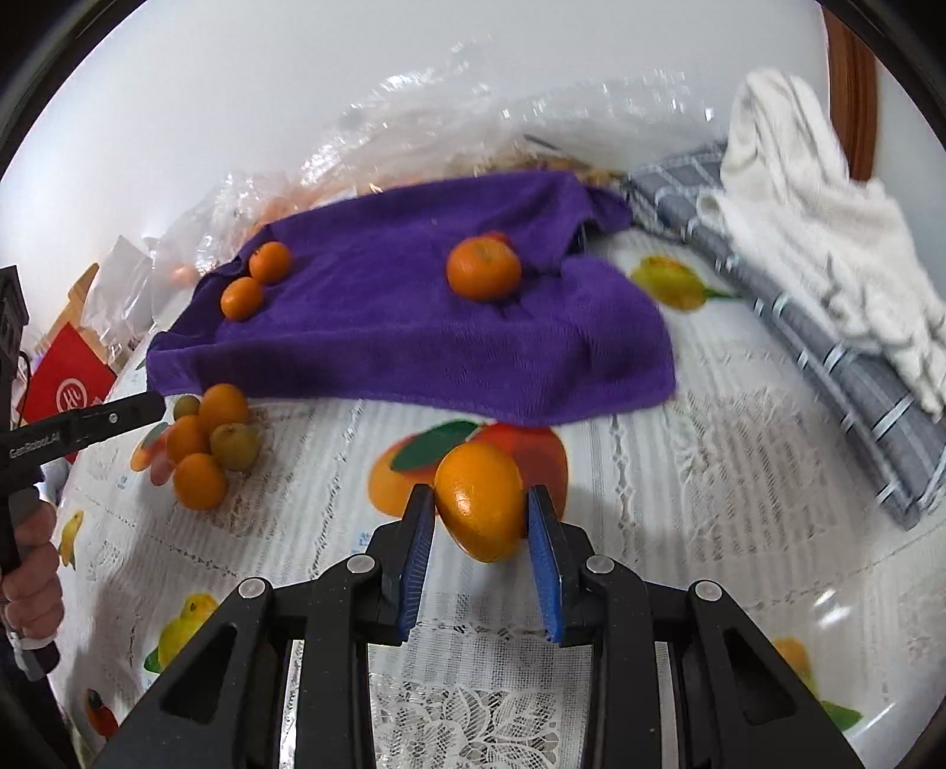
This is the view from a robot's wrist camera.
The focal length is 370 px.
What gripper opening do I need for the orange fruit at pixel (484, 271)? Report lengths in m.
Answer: Maybe 0.040 metres.
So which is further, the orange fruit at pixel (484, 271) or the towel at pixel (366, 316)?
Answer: That's the towel.
